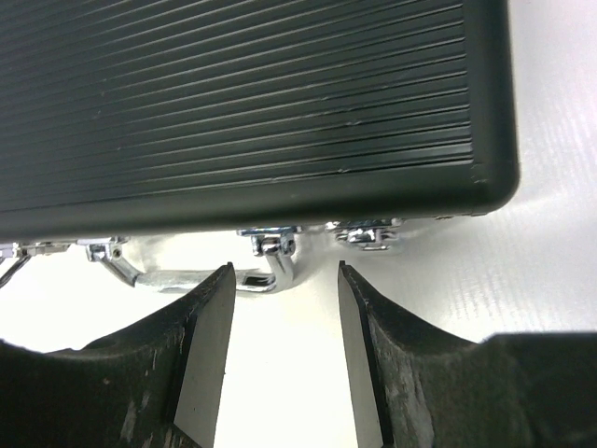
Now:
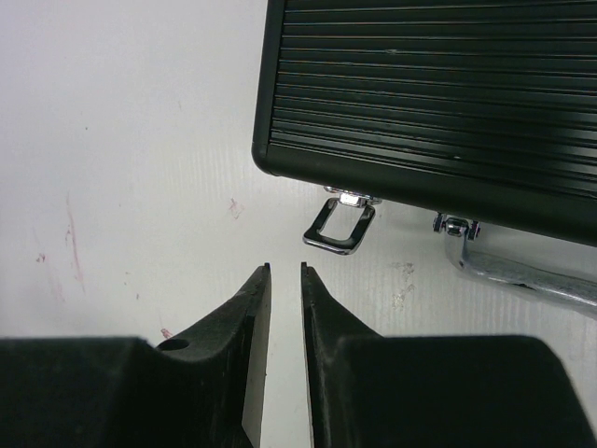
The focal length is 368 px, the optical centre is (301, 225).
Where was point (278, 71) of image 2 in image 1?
out of view
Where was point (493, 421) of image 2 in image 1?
on the gripper
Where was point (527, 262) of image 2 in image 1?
[176, 268]
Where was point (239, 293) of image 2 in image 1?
on the gripper
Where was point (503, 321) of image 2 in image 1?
hidden
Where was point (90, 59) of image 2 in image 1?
out of view
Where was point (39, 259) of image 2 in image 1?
out of view
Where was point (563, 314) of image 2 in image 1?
hidden
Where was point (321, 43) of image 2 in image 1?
out of view
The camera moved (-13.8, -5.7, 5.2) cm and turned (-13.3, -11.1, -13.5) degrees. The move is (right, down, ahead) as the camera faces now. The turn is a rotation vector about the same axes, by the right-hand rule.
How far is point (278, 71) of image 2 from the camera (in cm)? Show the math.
In image 1: out of view, so can't triangulate
Depth by eye ~ 16.2 cm
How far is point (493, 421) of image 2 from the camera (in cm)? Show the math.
In image 1: it moves with the camera, so can't triangulate
Depth by eye ~ 3.0 cm
